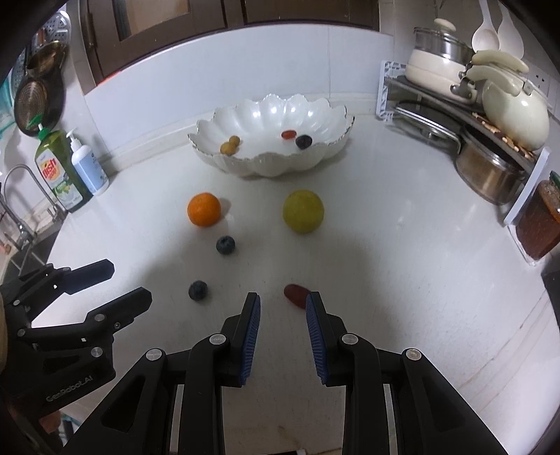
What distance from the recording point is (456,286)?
0.618 feet

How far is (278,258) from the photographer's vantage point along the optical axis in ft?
0.775

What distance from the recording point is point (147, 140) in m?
0.414

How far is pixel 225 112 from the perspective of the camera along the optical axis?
1.273 feet

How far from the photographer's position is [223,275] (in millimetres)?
229

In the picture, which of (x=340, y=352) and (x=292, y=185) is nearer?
(x=340, y=352)

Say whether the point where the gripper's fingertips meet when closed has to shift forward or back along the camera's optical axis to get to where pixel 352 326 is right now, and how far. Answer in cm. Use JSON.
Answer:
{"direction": "forward", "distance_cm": 5.4}

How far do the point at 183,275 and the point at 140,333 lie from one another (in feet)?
0.294

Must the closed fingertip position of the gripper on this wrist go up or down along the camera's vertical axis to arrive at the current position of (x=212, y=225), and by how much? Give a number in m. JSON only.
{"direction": "up", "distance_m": 0.057}

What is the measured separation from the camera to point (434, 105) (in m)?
0.400

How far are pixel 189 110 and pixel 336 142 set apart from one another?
35.8 centimetres

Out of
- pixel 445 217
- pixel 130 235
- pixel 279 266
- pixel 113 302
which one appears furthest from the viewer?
pixel 130 235

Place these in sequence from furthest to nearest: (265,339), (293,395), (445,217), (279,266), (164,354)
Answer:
(445,217) → (279,266) → (265,339) → (293,395) → (164,354)

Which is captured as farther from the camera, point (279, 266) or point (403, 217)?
point (403, 217)

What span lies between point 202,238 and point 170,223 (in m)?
0.069

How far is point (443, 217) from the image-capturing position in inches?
9.85

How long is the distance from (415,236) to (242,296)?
0.722 feet

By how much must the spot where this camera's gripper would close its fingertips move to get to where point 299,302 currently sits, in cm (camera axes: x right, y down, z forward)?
(1.4, 2.0, 6.6)

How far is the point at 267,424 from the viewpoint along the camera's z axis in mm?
134

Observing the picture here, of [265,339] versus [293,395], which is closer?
[293,395]

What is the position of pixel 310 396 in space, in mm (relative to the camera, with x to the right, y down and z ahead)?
(23, 133, 149)

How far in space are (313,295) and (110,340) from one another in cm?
12.4

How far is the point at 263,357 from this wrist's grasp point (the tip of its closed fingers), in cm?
8.4

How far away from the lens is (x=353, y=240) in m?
0.241

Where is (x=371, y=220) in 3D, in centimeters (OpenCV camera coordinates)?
(11.2, -2.6, 25.8)

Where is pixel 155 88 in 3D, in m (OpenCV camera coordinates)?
(-0.282, -0.338, 0.326)

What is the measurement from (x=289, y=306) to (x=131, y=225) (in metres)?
0.291
